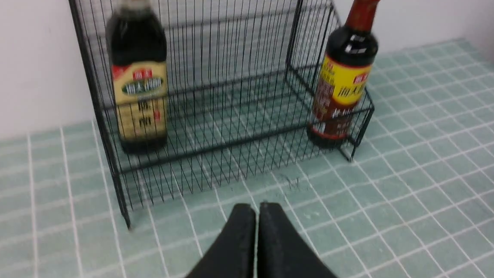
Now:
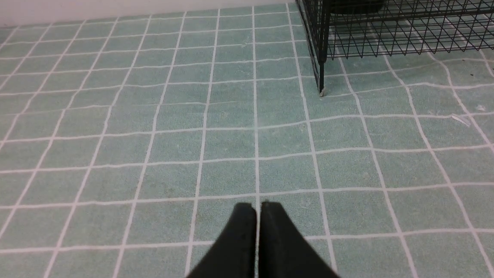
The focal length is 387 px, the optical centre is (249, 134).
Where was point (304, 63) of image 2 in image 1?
[113, 195]
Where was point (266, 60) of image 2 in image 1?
[81, 196]
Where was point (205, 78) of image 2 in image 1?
[29, 230]
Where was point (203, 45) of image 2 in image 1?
[20, 187]
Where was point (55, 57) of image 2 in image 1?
out of view
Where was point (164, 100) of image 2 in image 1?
out of view
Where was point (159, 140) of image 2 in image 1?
out of view
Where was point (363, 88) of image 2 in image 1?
[161, 216]
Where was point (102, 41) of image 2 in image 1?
out of view
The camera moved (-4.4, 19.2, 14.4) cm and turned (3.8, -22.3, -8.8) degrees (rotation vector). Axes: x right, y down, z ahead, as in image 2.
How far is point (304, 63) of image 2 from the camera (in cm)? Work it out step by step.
Same point in image 1: (113, 195)
Lens distortion: small
Without the rotation = (113, 195) rotated by (-3.8, 22.3, 8.8) degrees = (259, 208)
Disparity in y = 208 − 63 = 145 px
Pixels from centre = 208 − 134 = 74 px
Depth = (focal length × move down − pixels from centre × move ahead) / disparity = (387 × 19.2 − 74 × 14.4) / 145 = (7430.4 − 1065.6) / 145 = 6364.8 / 145 = 43.9 cm
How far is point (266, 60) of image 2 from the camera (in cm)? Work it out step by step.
Same point in image 1: (81, 196)
Lens distortion: small
Without the rotation = (81, 196) rotated by (-3.8, 22.3, 8.8) degrees = (231, 203)
Disparity in y = 203 − 60 = 143 px
Pixels from centre = 203 − 134 = 69 px
Depth = (focal length × move down − pixels from centre × move ahead) / disparity = (387 × 19.2 − 69 × 14.4) / 143 = (7430.4 − 993.6) / 143 = 6436.8 / 143 = 45.0 cm
